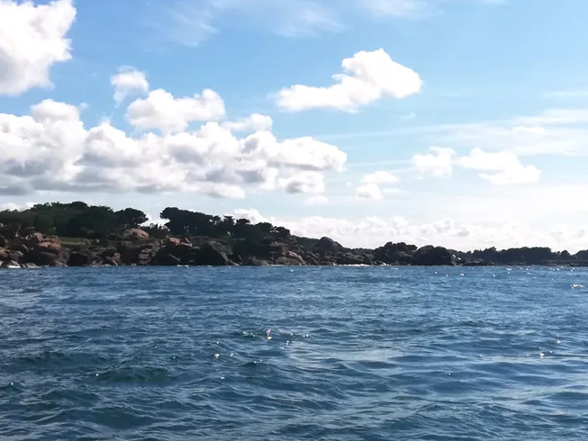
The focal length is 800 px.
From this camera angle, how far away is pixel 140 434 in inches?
567

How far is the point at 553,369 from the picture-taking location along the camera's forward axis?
23395 mm

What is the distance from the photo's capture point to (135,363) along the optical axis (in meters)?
22.4

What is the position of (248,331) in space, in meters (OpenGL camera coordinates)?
(-1.69, -4.24, -31.36)

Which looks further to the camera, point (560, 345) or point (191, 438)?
point (560, 345)

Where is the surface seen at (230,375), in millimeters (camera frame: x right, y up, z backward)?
(-1571, -3911, -20824)

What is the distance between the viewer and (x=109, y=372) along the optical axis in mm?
20694

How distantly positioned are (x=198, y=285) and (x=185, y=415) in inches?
2001

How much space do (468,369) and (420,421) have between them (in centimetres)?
757

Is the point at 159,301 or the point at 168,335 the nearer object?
the point at 168,335

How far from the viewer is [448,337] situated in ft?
103

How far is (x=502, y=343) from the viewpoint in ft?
97.2

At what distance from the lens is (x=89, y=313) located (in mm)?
37543

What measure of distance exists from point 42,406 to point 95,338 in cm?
1129

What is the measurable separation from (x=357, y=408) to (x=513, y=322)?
23.7m

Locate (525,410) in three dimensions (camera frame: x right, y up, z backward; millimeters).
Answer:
(4936, -4021, -17182)

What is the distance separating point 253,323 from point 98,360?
506 inches

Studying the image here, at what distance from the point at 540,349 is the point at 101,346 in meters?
14.9

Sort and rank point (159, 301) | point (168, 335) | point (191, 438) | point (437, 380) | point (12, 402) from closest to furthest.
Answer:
1. point (191, 438)
2. point (12, 402)
3. point (437, 380)
4. point (168, 335)
5. point (159, 301)

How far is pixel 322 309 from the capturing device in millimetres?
45455

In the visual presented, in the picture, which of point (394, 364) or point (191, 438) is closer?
point (191, 438)

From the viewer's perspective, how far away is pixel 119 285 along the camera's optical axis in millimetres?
62657

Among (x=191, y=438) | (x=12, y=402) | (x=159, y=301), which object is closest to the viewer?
(x=191, y=438)
